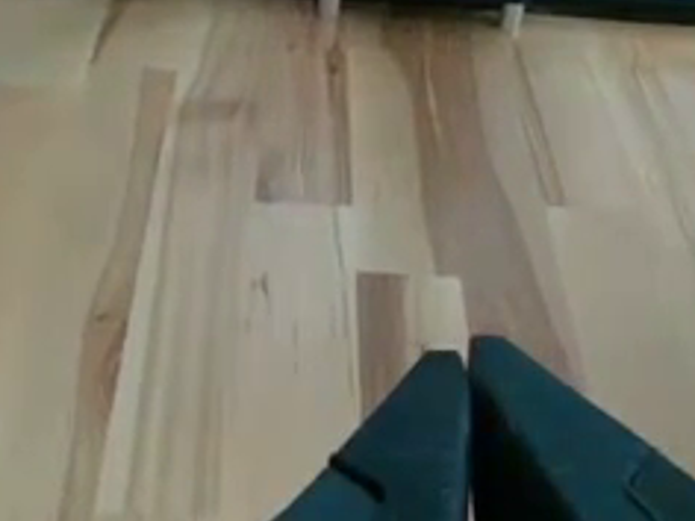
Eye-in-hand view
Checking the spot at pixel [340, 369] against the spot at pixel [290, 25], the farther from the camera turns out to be the spot at pixel [290, 25].
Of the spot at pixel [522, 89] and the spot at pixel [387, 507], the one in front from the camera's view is the spot at pixel [387, 507].
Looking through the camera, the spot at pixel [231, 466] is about 327 mm away.
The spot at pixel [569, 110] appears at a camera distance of 496 mm.
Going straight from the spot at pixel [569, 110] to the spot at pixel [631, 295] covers 131 mm.
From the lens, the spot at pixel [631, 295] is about 405 mm away.
